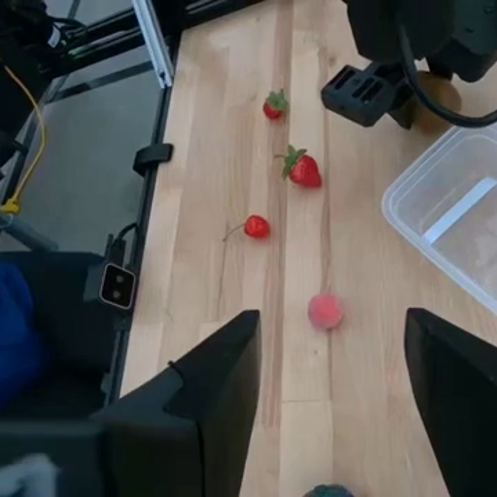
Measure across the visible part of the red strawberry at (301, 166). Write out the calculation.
Actual size ~ 3.7 cm
Edges: (285, 162), (319, 172)
Size in pixels = sqrt((319 - 285)**2 + (172 - 162)**2) = 35 px
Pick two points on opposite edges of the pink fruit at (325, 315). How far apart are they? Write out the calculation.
Actual size ~ 3.0 cm
Edges: (325, 294), (325, 329)
Size in pixels = 329 - 294 = 35 px
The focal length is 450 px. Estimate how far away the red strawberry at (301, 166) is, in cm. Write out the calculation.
Distance from the camera = focal length * actual size / size in pixels = 450 * 3.7 / 35 = 47.6 cm
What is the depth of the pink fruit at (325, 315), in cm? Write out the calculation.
Distance from the camera = focal length * actual size / size in pixels = 450 * 3.0 / 35 = 38.6 cm
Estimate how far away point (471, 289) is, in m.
0.327
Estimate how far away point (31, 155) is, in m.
2.253
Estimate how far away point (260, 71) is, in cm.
57.6
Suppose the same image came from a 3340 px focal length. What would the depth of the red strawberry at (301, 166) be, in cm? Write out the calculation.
Distance from the camera = focal length * actual size / size in pixels = 3340 * 3.7 / 35 = 353.1 cm
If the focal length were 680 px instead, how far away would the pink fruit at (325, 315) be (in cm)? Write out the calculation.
Distance from the camera = focal length * actual size / size in pixels = 680 * 3.0 / 35 = 58.3 cm
